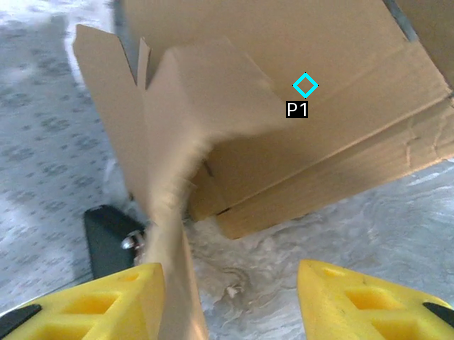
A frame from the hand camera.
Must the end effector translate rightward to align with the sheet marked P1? Yep.
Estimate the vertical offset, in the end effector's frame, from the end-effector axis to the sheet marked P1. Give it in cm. Up 2.9 centimeters.
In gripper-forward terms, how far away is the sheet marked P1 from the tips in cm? 23.1 centimeters.
